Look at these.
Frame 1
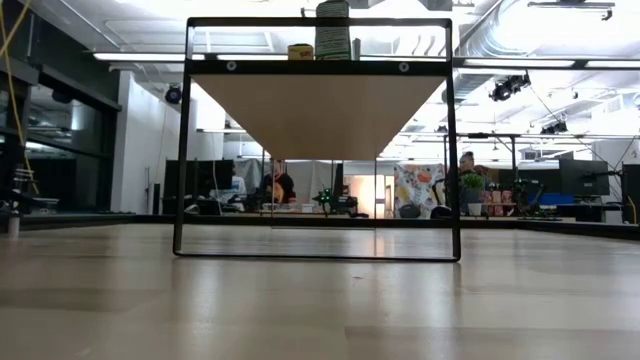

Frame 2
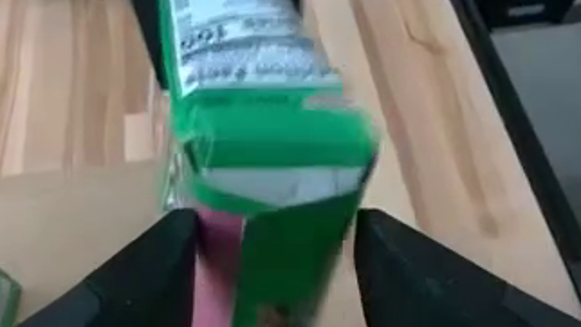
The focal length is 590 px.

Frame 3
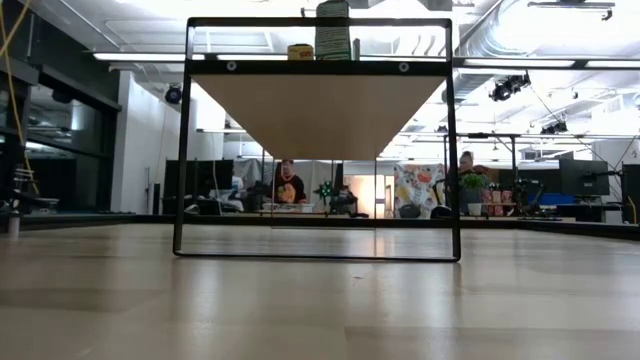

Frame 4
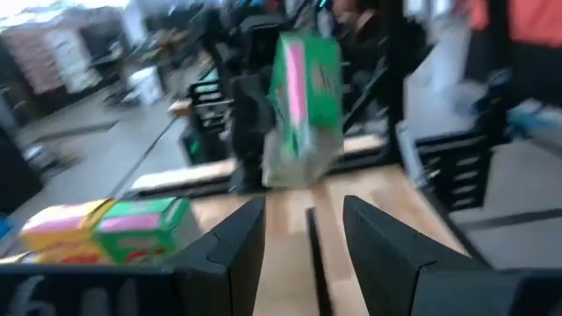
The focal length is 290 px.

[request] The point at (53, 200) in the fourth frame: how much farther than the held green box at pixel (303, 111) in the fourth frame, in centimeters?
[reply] 255.0 cm
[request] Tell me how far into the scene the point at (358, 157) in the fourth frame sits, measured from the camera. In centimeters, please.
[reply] 76.4 cm
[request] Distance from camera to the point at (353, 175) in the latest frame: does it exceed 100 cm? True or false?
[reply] false
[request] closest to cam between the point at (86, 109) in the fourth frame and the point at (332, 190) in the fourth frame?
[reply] the point at (332, 190) in the fourth frame
